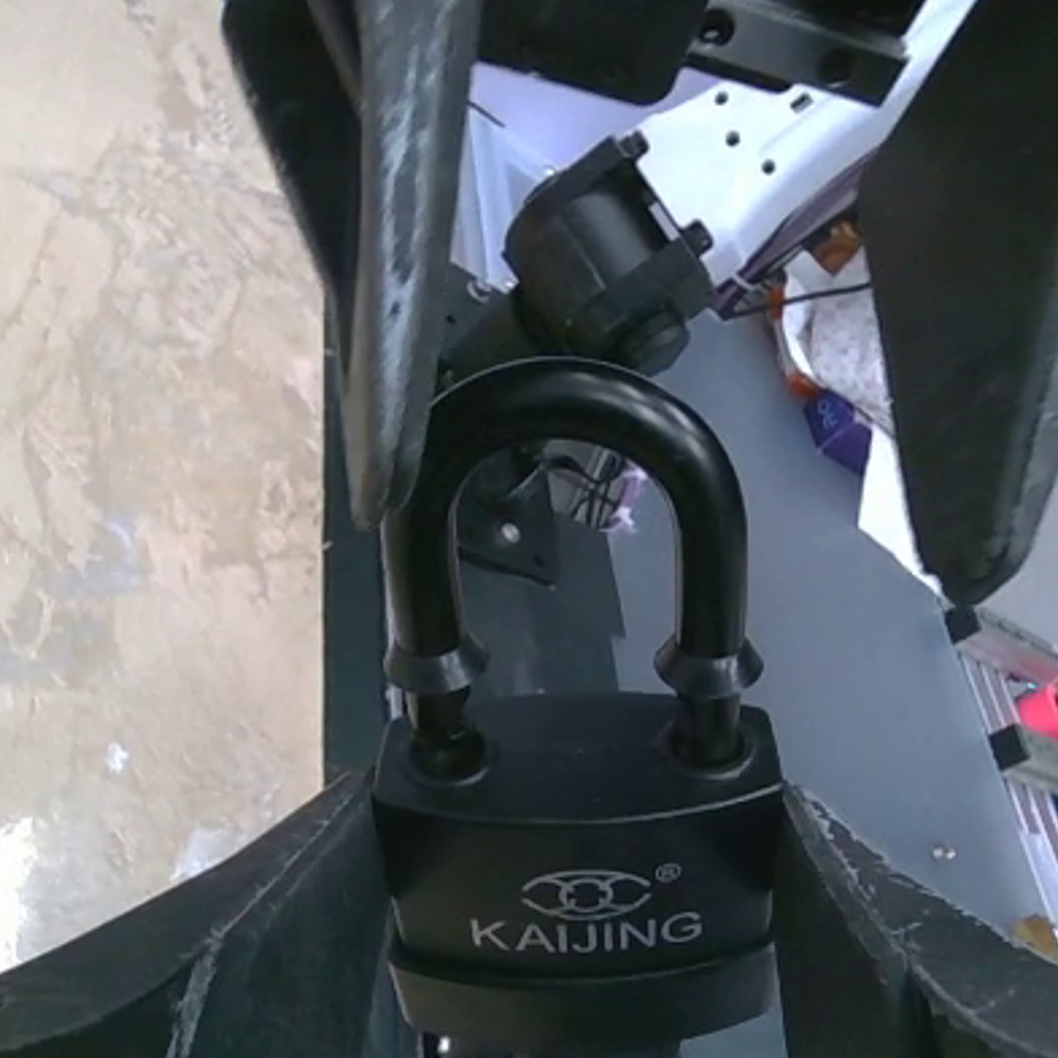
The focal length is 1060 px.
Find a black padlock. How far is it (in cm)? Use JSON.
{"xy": [576, 840], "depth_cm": 12.4}
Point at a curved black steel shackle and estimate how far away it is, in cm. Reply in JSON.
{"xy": [541, 400], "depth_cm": 10.7}
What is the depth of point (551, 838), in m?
0.124
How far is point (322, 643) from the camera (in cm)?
40.2
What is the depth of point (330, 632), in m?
0.408
